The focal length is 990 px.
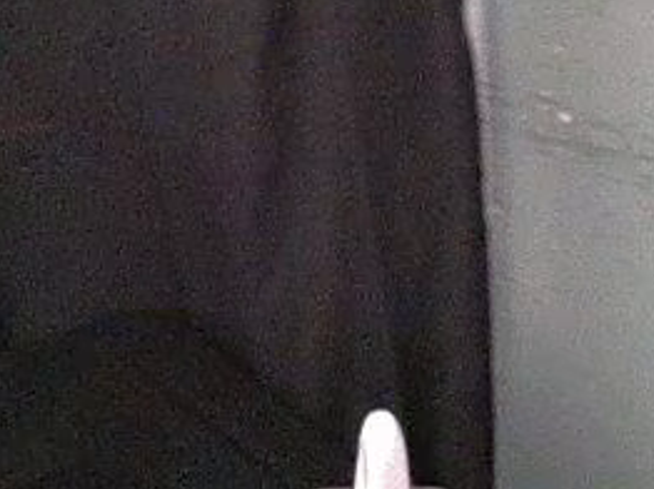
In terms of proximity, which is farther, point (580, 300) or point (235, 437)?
point (580, 300)

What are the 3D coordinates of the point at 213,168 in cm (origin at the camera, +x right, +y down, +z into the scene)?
(-10.8, -7.3, 92.9)

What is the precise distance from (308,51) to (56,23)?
0.743ft

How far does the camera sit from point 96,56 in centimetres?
85.4

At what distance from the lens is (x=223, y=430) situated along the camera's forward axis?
785mm

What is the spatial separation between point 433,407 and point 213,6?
0.468 m

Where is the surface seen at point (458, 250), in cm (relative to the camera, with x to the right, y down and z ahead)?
(12.6, 0.4, 95.6)

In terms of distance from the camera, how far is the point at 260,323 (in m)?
1.003

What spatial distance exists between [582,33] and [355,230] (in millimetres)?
296

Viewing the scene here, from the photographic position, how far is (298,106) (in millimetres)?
917

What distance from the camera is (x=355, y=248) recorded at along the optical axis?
0.986 m

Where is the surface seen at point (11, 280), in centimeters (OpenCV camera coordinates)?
(-29.3, 3.2, 91.3)

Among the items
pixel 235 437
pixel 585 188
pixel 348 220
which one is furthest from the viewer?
pixel 348 220

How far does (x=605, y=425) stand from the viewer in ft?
3.073

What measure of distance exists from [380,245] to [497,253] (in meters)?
0.117

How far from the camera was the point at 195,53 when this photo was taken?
87.8 cm

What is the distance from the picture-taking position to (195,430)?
788 millimetres

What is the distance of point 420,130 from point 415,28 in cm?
9.7

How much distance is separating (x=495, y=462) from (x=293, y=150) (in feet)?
1.371

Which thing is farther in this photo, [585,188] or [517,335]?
[517,335]

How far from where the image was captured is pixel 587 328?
91.8cm

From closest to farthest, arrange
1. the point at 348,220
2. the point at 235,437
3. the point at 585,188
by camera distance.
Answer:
the point at 235,437 < the point at 585,188 < the point at 348,220
